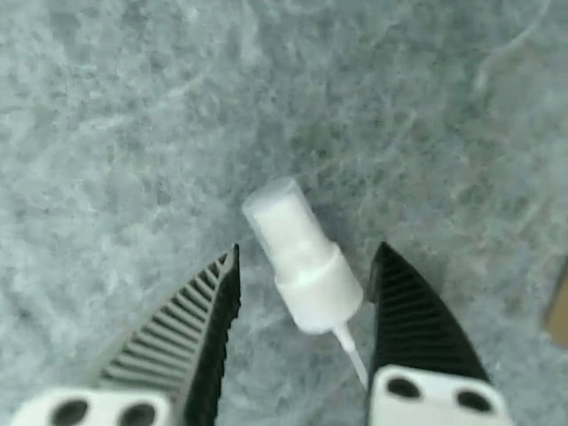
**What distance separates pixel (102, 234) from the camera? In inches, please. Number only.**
4.8

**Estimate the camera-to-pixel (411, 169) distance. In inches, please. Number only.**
4.6

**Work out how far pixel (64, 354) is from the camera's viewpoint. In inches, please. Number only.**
5.3

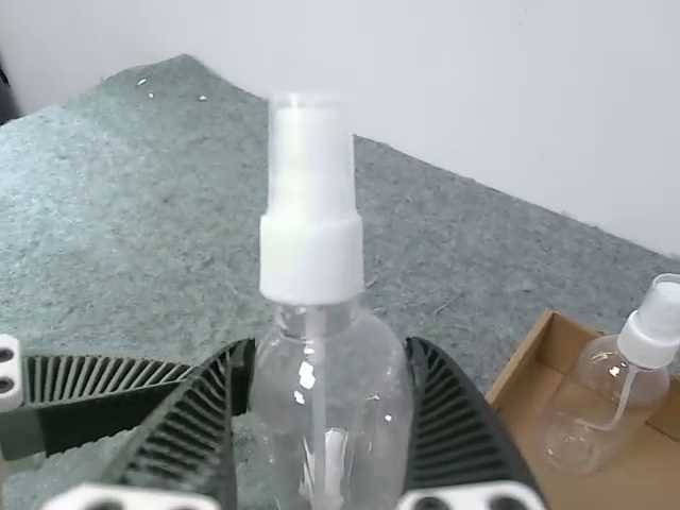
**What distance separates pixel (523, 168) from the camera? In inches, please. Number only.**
19.7

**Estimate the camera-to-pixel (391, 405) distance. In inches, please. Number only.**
4.8

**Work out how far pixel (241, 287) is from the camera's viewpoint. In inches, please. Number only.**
16.3

